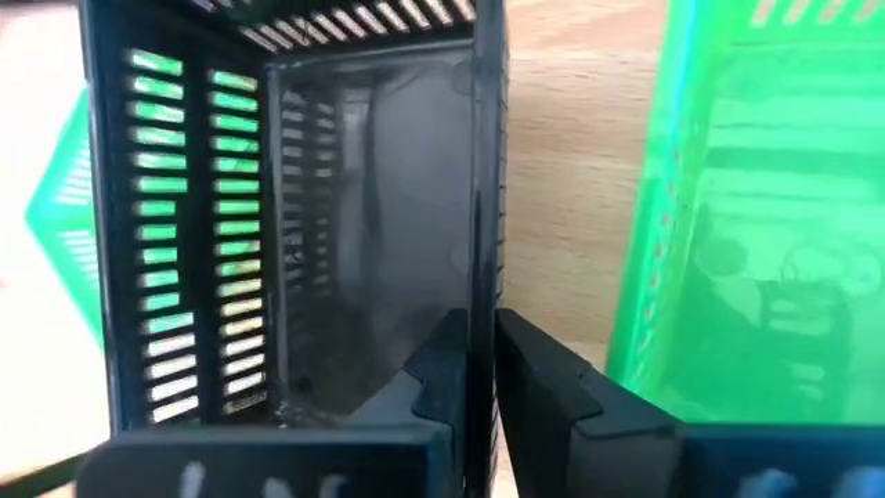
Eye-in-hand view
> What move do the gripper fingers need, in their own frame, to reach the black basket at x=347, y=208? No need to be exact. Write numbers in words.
Left by forty-three millimetres, then up by fifteen millimetres, then forward by fifty-three millimetres.
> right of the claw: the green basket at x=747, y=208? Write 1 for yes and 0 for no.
1
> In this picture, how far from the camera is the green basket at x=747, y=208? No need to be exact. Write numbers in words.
One hundred twenty-seven millimetres.
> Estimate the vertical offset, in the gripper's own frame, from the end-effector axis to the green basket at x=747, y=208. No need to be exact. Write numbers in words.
Up by twenty-two millimetres.
